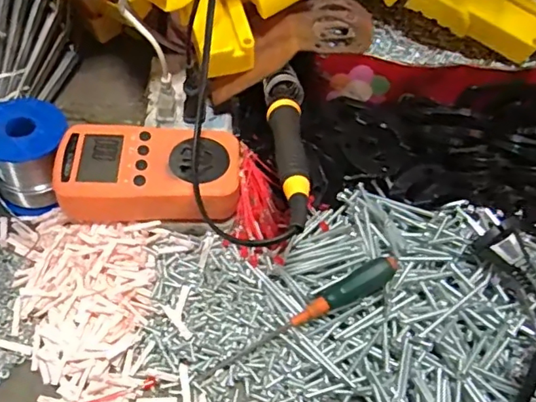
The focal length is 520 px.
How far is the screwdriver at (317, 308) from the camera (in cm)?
34.8
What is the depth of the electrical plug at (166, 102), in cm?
41.9
